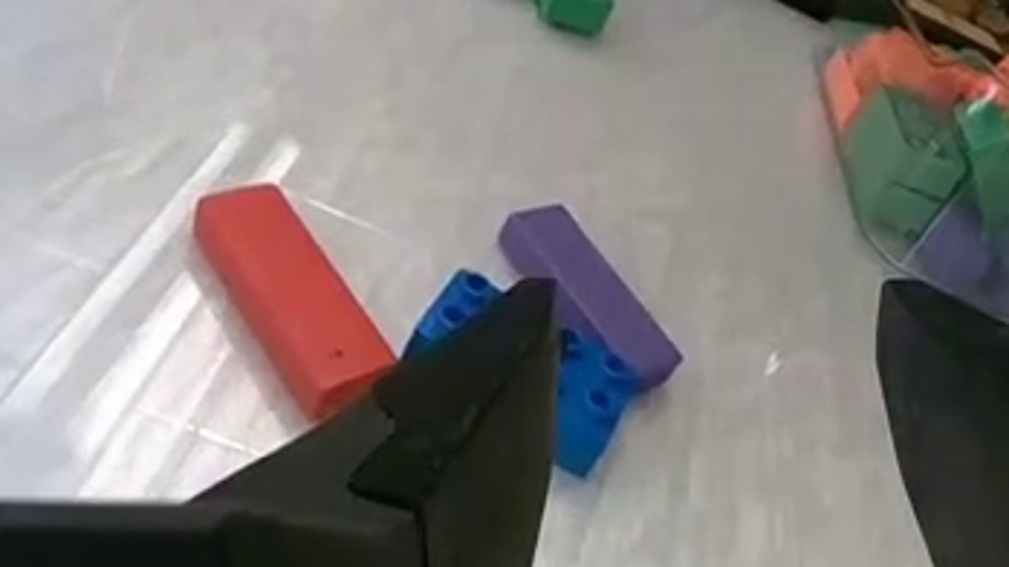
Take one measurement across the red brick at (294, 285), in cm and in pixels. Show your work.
Actual size ≈ 2.8 cm
Edge pixels: (244, 321), (329, 261)
Size in the image = sqrt((329 - 244)^2 + (321 - 261)^2) = 104 px
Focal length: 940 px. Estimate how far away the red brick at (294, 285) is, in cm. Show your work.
Depth = focal length * actual size / size in the image = 940 * 2.8 / 104 = 25.3 cm
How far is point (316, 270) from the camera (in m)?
0.270
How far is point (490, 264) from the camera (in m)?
0.329
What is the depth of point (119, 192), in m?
0.284
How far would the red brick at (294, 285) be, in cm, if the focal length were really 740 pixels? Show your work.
Depth = focal length * actual size / size in the image = 740 * 2.8 / 104 = 19.9 cm
